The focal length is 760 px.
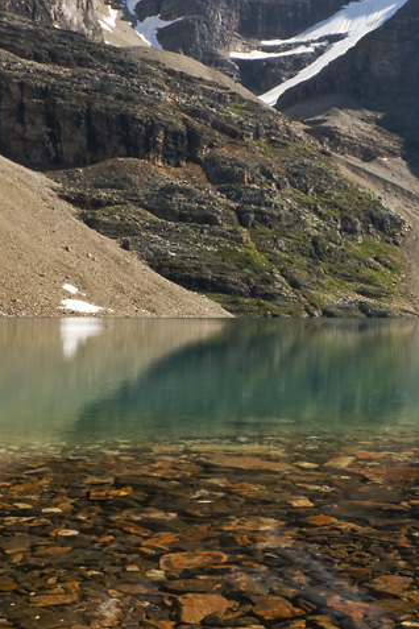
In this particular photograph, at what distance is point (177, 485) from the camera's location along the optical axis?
14.3 metres

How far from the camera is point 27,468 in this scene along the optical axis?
15785mm

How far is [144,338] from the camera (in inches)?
2440

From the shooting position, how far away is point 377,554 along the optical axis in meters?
10.2

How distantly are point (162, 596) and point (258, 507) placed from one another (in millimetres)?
4421

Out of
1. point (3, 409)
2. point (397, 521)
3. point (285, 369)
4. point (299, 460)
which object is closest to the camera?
point (397, 521)

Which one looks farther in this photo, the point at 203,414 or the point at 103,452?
the point at 203,414

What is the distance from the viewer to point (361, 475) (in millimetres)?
15522

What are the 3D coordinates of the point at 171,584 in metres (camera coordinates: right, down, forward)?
(-0.44, 3.23, 9.01)

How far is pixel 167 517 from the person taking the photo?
12.0 meters

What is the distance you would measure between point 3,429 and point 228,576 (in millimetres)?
12605

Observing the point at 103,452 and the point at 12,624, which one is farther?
the point at 103,452

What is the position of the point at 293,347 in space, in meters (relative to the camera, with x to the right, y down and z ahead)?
(6.50, 2.64, 58.65)

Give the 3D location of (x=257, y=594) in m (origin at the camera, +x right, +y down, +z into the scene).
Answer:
(0.56, 3.26, 8.74)

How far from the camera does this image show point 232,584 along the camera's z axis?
898cm

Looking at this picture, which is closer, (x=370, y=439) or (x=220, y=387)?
(x=370, y=439)

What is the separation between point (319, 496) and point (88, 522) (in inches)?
168

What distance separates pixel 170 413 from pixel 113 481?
9765mm

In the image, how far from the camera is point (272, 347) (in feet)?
189

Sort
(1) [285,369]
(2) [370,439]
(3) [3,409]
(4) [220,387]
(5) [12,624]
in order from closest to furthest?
(5) [12,624] < (2) [370,439] < (3) [3,409] < (4) [220,387] < (1) [285,369]

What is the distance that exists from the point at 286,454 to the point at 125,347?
33.9 metres

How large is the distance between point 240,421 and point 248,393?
712 cm

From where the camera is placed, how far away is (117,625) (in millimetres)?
7880
